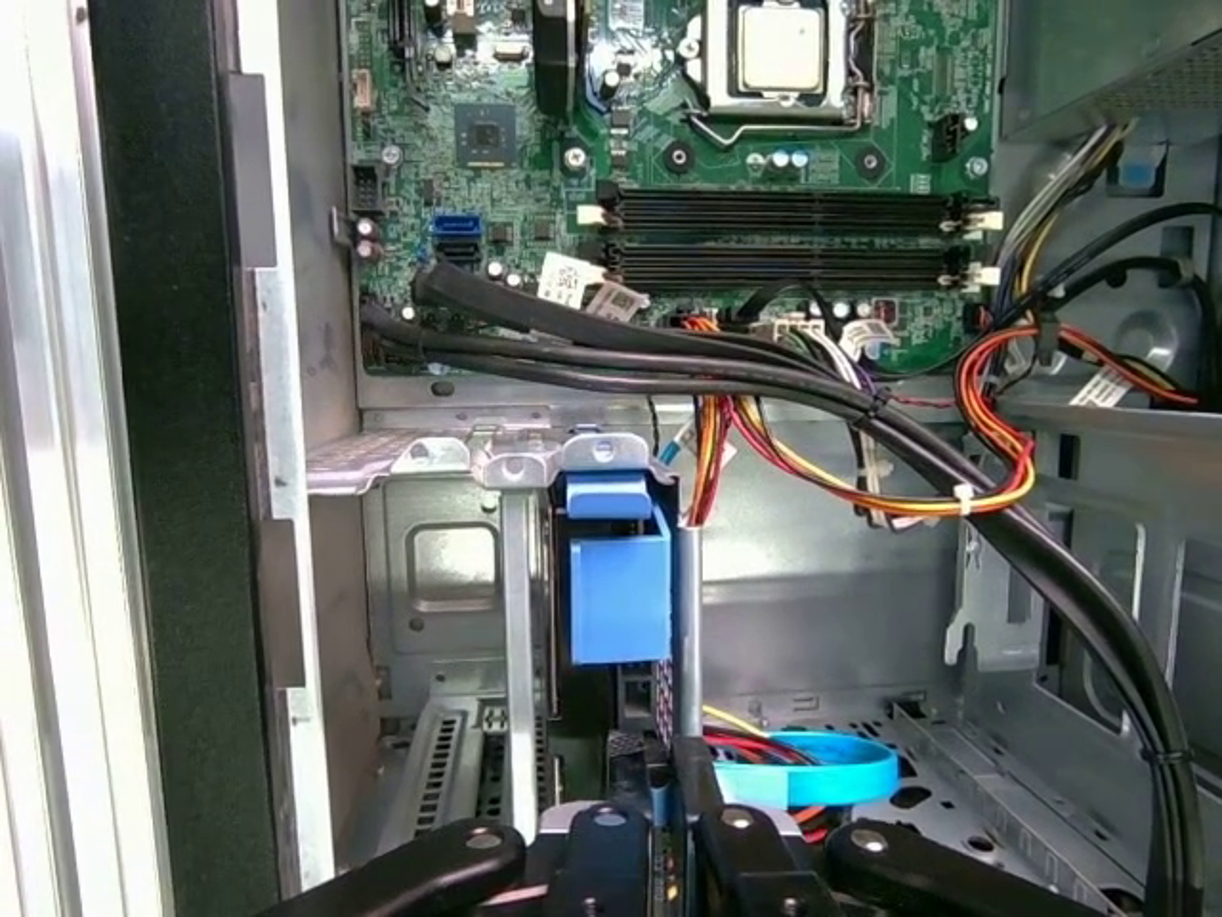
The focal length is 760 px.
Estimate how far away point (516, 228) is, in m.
0.280
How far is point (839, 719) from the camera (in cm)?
33.1
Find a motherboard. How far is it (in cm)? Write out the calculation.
Location: (701, 153)
Endpoints: (350, 186), (988, 186)
Apparent size = 988 - 350 = 638 px
Actual size: about 24.4 cm
Depth = focal length * actual size / apparent size = 760 * 24.4 / 638 = 29.1 cm
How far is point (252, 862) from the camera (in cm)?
13.7
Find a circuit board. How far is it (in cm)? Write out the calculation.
Location: (422, 104)
Endpoints: (350, 164), (988, 164)
Apparent size = 988 - 350 = 638 px
Actual size: about 24.3 cm
Depth = focal length * actual size / apparent size = 760 * 24.3 / 638 = 28.9 cm
